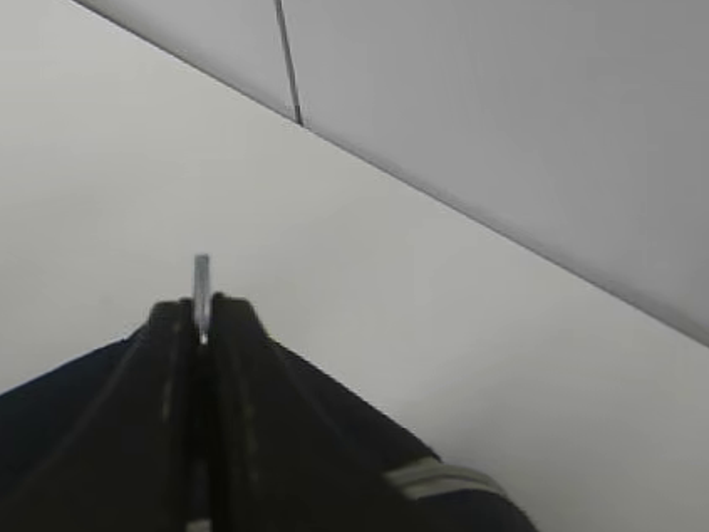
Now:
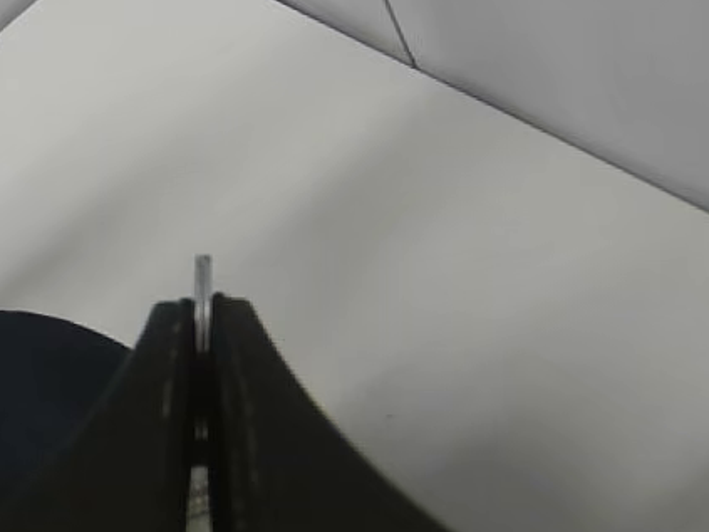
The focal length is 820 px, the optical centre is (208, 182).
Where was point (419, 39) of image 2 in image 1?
[311, 96]
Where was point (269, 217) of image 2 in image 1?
[164, 253]
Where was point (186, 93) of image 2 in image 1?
[62, 125]
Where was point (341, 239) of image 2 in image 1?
[241, 276]
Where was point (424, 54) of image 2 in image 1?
[313, 112]
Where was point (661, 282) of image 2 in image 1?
[537, 323]
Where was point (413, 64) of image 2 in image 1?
[299, 122]
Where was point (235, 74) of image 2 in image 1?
[115, 111]
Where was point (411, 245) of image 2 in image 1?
[312, 285]
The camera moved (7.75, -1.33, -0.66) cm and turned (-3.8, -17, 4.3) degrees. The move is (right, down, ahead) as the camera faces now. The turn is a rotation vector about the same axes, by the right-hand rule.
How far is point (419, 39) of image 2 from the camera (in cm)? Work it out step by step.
In image 1: (311, 96)
Lens distortion: small
Corrected for the turn = (311, 96) rotated by (3.8, 17, -4.3) degrees = (568, 12)
Shift in x = 568 - 419 = 149 px
Pixels from centre = 568 - 208 = 360 px
Depth = (focal length * move right - pixels from centre * move ahead) / shift = (820 * 7.75 - 360 * (-0.66)) / 149 = (6355 - (-237.6)) / 149 = 6592.6 / 149 = 44.2 cm
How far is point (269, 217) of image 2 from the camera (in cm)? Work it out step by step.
In image 1: (164, 253)
Lens distortion: small
Corrected for the turn = (164, 253) rotated by (3.8, 17, -4.3) degrees = (415, 193)
Shift in x = 415 - 269 = 146 px
Pixels from centre = 415 - 208 = 207 px
Depth = (focal length * move right - pixels from centre * move ahead) / shift = (820 * 7.75 - 207 * (-0.66)) / 146 = (6355 - (-136.62)) / 146 = 6491.62 / 146 = 44.5 cm
